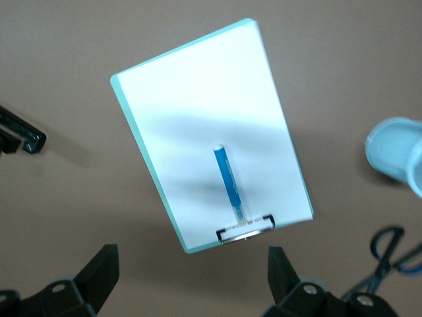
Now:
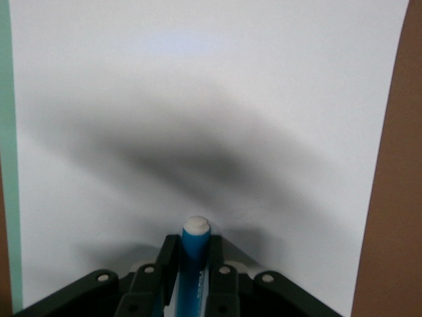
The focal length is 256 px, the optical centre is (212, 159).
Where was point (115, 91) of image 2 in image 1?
[170, 109]
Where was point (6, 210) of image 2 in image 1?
[150, 168]
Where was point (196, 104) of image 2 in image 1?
[199, 101]
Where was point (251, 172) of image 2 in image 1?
[230, 117]
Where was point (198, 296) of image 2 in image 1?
[229, 171]
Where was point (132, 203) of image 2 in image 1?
[192, 147]
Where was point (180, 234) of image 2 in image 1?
[214, 152]
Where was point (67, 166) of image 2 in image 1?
[164, 143]
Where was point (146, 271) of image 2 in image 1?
on the gripper
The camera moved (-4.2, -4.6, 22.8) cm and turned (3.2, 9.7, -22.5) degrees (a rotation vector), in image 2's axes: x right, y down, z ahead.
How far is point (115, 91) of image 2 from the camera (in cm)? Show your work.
Match in image 1: (170, 109)
Lens distortion: small
Without the rotation = (170, 109) rotated by (-3.2, -9.7, 22.5) degrees = (146, 101)
Shift in x = 146 − 115 = 31 px
Pixels from centre = 146 − 212 = -66 px
Depth = (focal length × move right − pixels from centre × move ahead) / shift = (256 × (-4.2) − (-66) × 22.8) / 31 = (-1075.2 − (-1504.8)) / 31 = 429.6 / 31 = 13.9 cm
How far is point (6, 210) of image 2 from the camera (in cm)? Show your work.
Match in image 1: (150, 168)
Lens distortion: small
Without the rotation = (150, 168) rotated by (-3.2, -9.7, 22.5) degrees = (101, 148)
Shift in x = 101 − 6 = 95 px
Pixels from centre = 101 − 212 = -111 px
Depth = (focal length × move right − pixels from centre × move ahead) / shift = (256 × (-4.2) − (-111) × 22.8) / 95 = (-1075.2 − (-2530.8)) / 95 = 1455.6 / 95 = 15.3 cm
